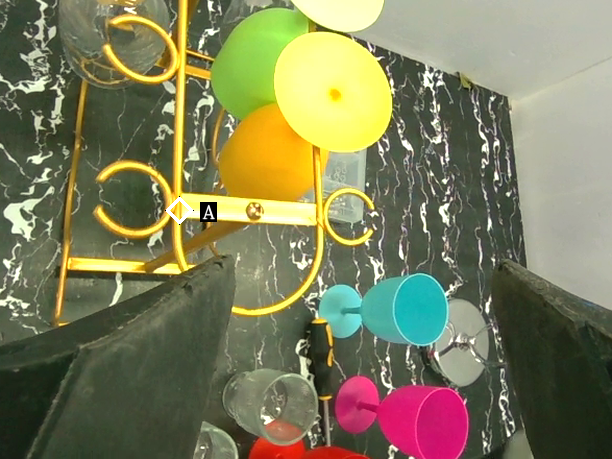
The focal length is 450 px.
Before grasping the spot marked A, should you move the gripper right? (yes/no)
No

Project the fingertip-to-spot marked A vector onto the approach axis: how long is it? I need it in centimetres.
About 5.4 cm

